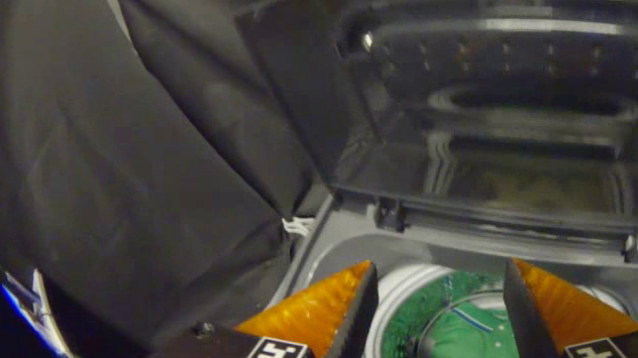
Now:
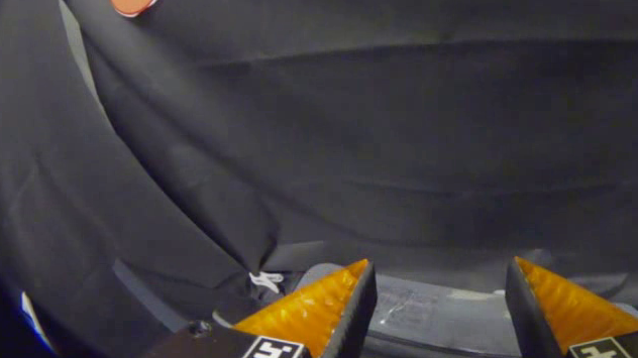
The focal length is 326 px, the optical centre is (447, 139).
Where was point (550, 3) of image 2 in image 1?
out of view
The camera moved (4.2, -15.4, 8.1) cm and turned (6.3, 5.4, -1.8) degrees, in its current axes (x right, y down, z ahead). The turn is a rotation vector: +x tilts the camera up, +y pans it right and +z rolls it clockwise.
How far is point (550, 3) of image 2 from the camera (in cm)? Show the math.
Same point in image 1: out of view, so can't triangulate
Depth by eye ≈ 25.2 cm
